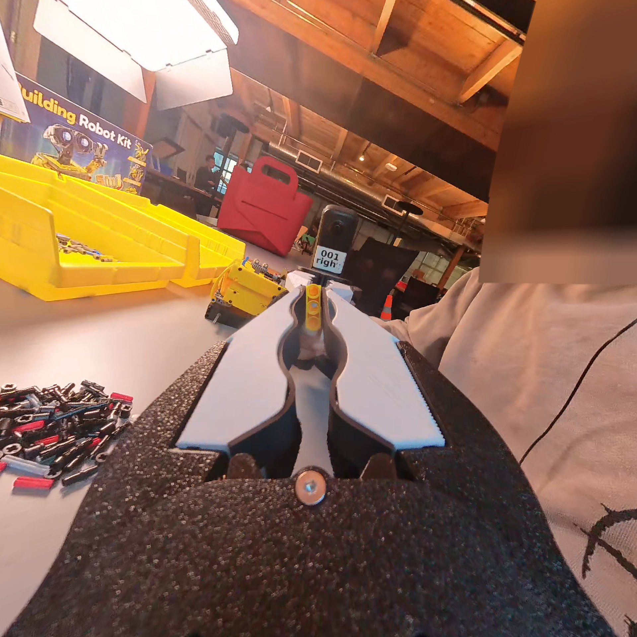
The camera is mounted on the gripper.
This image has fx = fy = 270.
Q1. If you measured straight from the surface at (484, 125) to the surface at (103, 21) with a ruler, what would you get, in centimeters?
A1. 435.4

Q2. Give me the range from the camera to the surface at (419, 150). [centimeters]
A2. 375.2

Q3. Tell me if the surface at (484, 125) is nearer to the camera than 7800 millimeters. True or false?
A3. true

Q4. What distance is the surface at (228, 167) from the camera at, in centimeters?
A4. 472.3

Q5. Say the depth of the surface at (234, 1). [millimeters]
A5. 3066

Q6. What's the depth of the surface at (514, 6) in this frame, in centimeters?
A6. 196.9

